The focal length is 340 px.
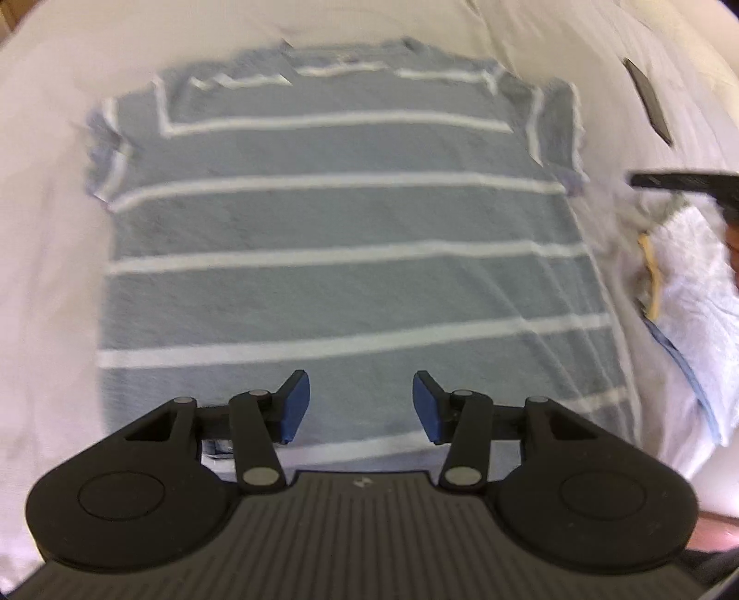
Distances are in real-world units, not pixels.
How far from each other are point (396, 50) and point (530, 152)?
0.209m

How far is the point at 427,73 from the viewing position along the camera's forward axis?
1.128 ft

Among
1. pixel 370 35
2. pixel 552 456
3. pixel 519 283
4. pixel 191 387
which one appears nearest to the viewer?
pixel 552 456

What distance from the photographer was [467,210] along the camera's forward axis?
0.303 m

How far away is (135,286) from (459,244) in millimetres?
279

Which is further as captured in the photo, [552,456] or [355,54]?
[355,54]

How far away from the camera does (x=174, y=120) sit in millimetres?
286

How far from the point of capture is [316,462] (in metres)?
0.217

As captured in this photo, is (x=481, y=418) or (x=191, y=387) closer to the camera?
(x=481, y=418)

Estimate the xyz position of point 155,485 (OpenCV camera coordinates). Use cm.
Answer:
(-4.3, 3.7, 5.3)

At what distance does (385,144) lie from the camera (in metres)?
0.310

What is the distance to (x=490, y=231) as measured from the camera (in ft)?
0.984

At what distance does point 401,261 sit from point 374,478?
0.742 feet

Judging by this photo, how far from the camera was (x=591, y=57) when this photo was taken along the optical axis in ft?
1.117

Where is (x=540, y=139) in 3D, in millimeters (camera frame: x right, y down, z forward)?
(206, -192, 341)

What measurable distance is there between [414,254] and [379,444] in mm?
152

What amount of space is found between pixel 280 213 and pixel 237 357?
0.404 feet

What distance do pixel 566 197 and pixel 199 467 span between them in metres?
0.406

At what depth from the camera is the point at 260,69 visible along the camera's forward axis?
0.319m

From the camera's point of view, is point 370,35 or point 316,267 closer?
point 316,267

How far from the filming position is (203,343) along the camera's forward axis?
0.234 m

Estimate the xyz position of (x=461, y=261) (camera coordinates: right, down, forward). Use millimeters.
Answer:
(80, -33, 285)

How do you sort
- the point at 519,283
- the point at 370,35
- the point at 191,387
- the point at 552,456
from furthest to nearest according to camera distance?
the point at 370,35, the point at 519,283, the point at 191,387, the point at 552,456
